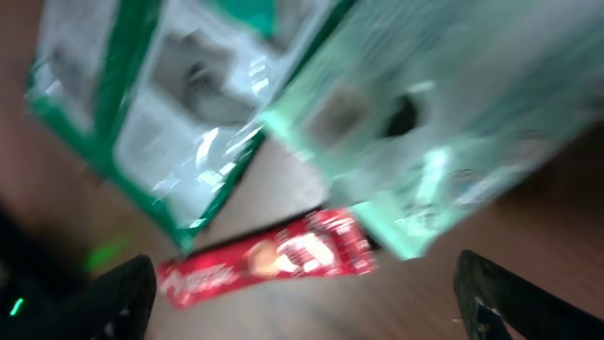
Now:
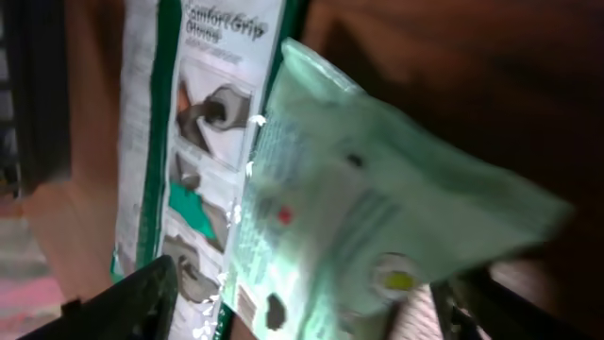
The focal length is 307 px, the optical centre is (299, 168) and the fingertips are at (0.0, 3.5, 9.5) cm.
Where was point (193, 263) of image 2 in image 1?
[216, 75]
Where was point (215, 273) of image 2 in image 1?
[257, 86]
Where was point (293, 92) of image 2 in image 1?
out of view
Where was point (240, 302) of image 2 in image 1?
[326, 111]
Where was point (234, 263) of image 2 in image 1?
[336, 56]
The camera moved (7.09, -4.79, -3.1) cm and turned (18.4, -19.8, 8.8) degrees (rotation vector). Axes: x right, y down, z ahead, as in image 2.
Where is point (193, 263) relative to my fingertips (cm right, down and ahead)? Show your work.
In image 1: (216, 75)
Lens distortion: small
Corrected for the turn = (216, 75) rotated by (-18.4, 19.8, -8.8) degrees = (321, 183)
Parallax in x = 321 - 193 = 128 px
Pixels from centre = 321 - 299 = 22 px
Depth = (focal length × move right - pixels from centre × move ahead) / parallax = (307 × 7.09 - 22 × (-3.1)) / 128 = (2176.63 - (-68.2)) / 128 = 2244.83 / 128 = 17.5 cm
Right of the camera = (x - centre x) × depth / focal length = (193 - 299) × 17.5 / 307 = -6.0 cm
Down from the camera = (y - centre y) × depth / focal length = (263 - 168) × 17.5 / 307 = 5.4 cm
From the fingertips = (right, down, depth) - fingertips = (-6.0, 5.4, 17.5) - (0.0, 3.5, 9.5) = (-6.0, 1.9, 8.0) cm
Would closing now pinch that exact spot? no
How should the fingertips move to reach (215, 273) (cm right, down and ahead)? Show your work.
In image 1: (257, 86)
Lens distortion: small
Corrected for the turn = (257, 86) rotated by (-18.4, 19.8, -8.8) degrees = (360, 186)
Parallax in x = 360 - 215 = 145 px
Pixels from centre = 360 - 299 = 61 px
Depth = (focal length × move right - pixels from centre × move ahead) / parallax = (307 × 7.09 - 61 × (-3.1)) / 145 = (2176.63 - (-189.1)) / 145 = 2365.73 / 145 = 16.3 cm
Right of the camera = (x - centre x) × depth / focal length = (215 - 299) × 16.3 / 307 = -4.5 cm
Down from the camera = (y - centre y) × depth / focal length = (273 - 168) × 16.3 / 307 = 5.6 cm
From the fingertips = (right, down, depth) - fingertips = (-4.5, 5.6, 16.3) - (0.0, 3.5, 9.5) = (-4.5, 2.1, 6.8) cm
Would closing now pinch that exact spot? no
